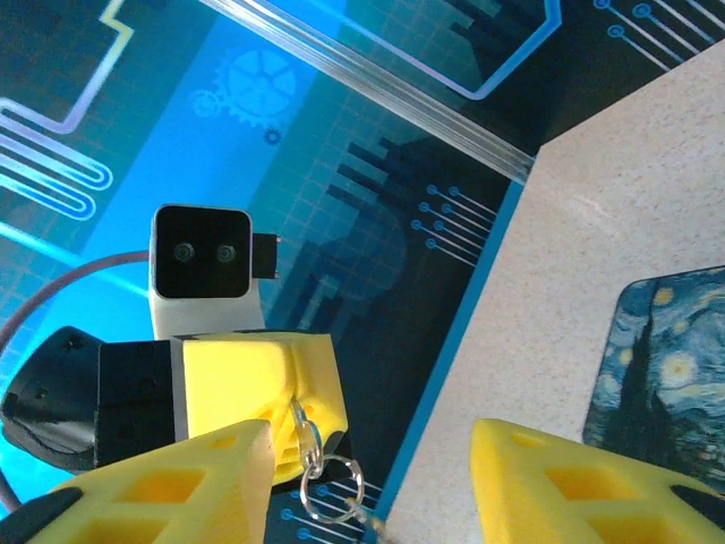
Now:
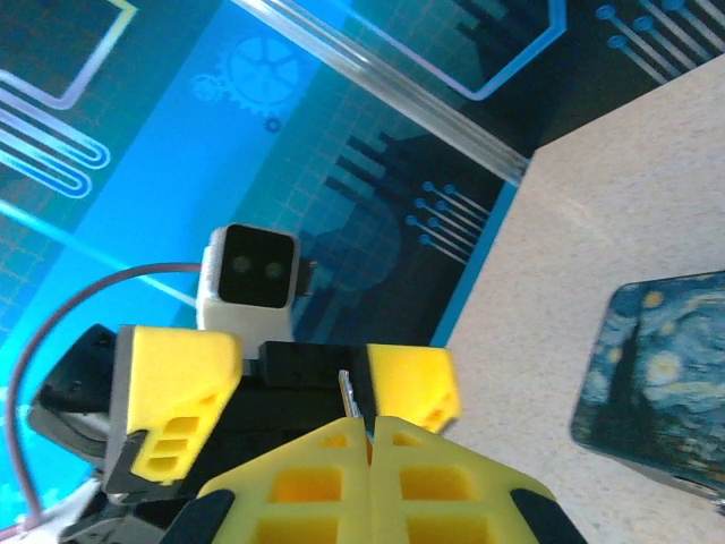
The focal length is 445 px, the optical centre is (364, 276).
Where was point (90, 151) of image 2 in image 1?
[93, 173]
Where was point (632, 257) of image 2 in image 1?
[643, 252]
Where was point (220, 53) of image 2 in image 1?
[217, 69]
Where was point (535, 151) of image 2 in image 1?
[540, 148]
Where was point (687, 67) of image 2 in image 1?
[691, 52]
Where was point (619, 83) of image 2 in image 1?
[621, 73]
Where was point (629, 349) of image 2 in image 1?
[640, 350]
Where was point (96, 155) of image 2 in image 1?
[100, 177]
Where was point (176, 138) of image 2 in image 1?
[177, 155]
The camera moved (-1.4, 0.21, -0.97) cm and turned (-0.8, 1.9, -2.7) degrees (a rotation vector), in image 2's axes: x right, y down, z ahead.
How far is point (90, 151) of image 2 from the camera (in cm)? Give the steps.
In image 1: (93, 173)
Lens distortion: small
With the camera's turn undone = (93, 173) rotated by (0.8, -1.9, 2.7) degrees = (77, 151)
Shift in x = 77 - 90 = -13 px
Pixels from centre = 77 - 364 = -287 px
Depth = (focal length * move right - pixels from centre * move ahead) / shift = (445 * (-1.4) - (-287) * (-0.97)) / (-13) = (-623 - 278.39) / (-13) = -901.39 / (-13) = 69.3 cm
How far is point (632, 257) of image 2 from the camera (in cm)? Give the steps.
In image 1: (643, 252)
Lens distortion: small
With the camera's turn undone = (643, 252) rotated by (0.8, -1.9, 2.7) degrees = (624, 259)
Shift in x = 624 - 632 = -8 px, too small to triangulate
Estimated depth ≈ 45.5 cm
